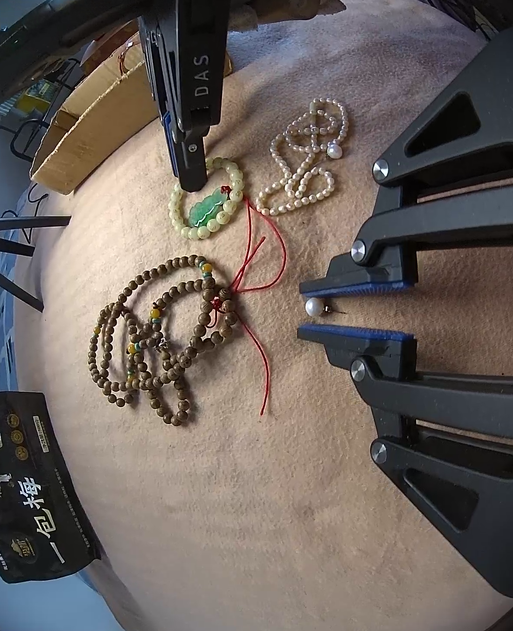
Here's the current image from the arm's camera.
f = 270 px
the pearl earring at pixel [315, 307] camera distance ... 0.118m
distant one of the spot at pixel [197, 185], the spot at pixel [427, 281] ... the spot at pixel [197, 185]
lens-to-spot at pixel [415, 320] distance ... 0.103m
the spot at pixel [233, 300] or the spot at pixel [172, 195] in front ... the spot at pixel [233, 300]
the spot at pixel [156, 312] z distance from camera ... 0.155m
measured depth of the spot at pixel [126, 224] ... 0.189m
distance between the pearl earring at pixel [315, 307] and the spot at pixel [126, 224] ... 0.166m
